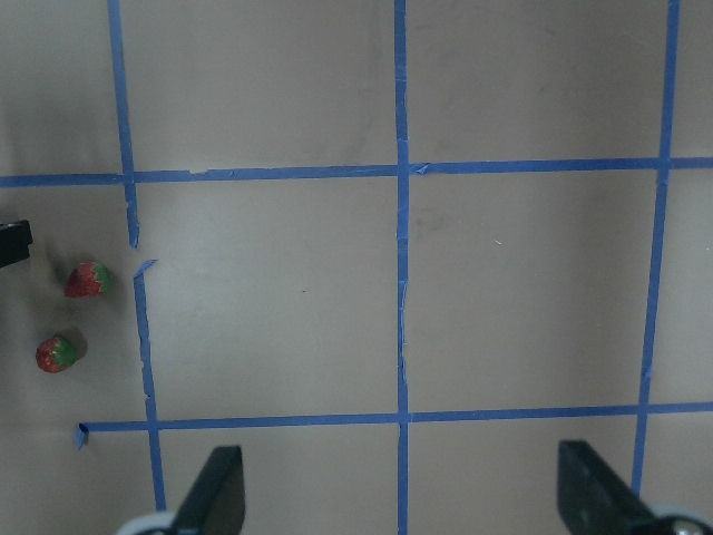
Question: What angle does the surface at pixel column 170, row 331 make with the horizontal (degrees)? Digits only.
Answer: 0

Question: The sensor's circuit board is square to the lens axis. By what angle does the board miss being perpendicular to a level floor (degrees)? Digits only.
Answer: 79

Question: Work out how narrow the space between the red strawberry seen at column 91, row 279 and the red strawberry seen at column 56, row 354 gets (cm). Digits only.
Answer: 4.5

